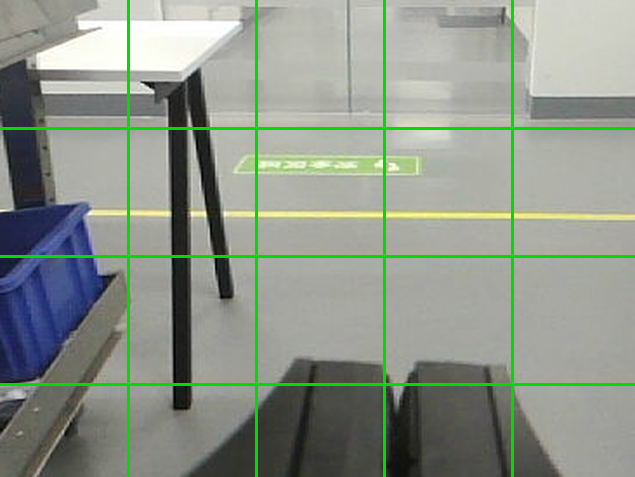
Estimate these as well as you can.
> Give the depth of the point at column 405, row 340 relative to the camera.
Roughly 2.08 meters from the viewpoint.
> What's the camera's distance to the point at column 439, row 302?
I'd say 2.27 meters.
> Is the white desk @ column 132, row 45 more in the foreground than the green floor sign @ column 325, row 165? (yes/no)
yes
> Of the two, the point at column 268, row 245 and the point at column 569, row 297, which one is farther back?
I think the point at column 268, row 245.
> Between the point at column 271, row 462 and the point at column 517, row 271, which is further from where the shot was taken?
The point at column 517, row 271 is more distant.
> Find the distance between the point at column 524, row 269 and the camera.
I'd estimate 2.45 meters.
